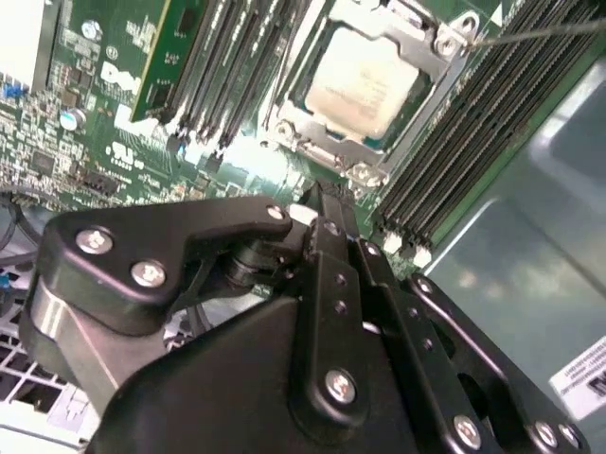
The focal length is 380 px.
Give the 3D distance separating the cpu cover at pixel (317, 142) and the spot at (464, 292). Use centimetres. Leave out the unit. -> 10.8
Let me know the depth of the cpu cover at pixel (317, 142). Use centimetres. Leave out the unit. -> 18.8
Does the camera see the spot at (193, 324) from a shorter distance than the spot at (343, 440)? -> Nope
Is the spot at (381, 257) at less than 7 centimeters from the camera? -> Nope
